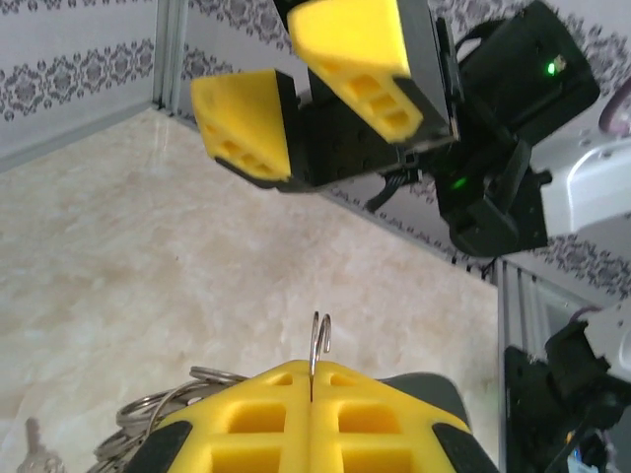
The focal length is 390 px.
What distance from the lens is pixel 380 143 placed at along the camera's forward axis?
192 millimetres

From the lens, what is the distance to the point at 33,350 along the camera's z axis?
1.186 feet

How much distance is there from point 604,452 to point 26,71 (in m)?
0.890

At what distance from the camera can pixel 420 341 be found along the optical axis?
52.0 centimetres

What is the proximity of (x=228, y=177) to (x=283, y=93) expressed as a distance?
1.507ft

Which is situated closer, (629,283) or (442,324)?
(442,324)

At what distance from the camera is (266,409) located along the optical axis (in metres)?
0.072

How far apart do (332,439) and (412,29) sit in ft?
0.437

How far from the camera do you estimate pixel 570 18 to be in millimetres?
508

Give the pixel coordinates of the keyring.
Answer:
(317, 340)

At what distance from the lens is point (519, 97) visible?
0.755ft

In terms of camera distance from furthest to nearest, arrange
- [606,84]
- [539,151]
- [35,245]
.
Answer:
[606,84] > [35,245] > [539,151]

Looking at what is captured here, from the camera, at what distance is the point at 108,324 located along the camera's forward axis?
1.321 ft

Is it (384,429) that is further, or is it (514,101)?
(514,101)

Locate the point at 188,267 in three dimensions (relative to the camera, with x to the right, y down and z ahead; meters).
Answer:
(-0.151, 0.035, 0.489)

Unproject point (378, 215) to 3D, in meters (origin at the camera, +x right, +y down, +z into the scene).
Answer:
(0.137, -0.049, 0.771)

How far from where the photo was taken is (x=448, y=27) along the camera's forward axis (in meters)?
0.182

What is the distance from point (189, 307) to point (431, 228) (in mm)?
487
